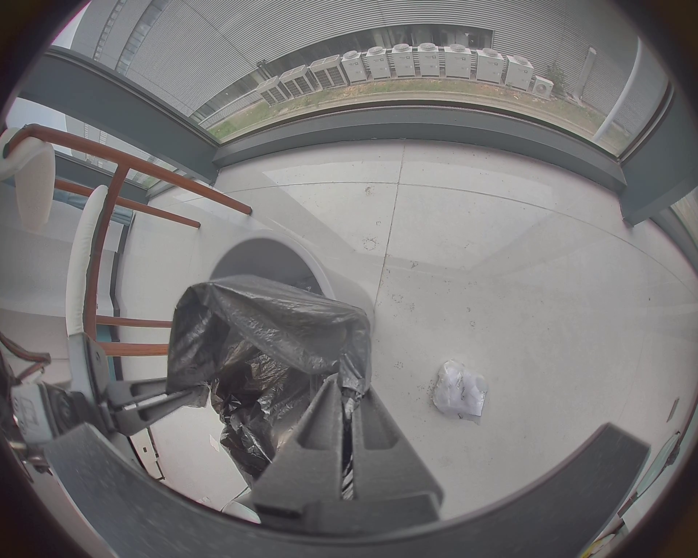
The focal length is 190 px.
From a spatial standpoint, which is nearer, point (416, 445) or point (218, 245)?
point (416, 445)

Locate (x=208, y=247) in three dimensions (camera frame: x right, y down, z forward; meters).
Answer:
(-0.529, -0.126, 0.613)

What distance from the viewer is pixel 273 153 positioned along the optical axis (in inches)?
21.59

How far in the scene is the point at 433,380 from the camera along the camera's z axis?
32.6 cm

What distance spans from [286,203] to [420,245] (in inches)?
14.79

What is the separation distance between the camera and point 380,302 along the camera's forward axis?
14.98 inches

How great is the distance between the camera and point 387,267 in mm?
383

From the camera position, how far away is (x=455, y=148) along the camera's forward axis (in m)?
0.353

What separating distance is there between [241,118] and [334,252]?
2.089 feet

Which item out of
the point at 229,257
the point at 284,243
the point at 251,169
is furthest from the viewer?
the point at 251,169

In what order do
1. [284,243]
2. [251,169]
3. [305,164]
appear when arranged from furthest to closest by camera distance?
[251,169], [305,164], [284,243]

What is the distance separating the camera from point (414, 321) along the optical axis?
1.160 feet

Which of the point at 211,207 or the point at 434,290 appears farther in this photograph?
the point at 211,207

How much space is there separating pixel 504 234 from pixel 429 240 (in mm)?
159

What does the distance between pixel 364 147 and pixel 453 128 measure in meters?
0.227

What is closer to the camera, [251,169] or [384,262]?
[384,262]

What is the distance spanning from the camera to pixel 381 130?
391 millimetres

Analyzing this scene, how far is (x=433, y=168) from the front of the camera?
36.9cm

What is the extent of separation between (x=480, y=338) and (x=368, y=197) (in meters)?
0.381

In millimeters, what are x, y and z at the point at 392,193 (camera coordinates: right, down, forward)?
(100, -196, 396)

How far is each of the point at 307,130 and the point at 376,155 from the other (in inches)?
8.62

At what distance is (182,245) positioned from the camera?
0.706 m

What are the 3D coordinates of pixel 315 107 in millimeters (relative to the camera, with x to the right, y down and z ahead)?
(-94, -504, 427)
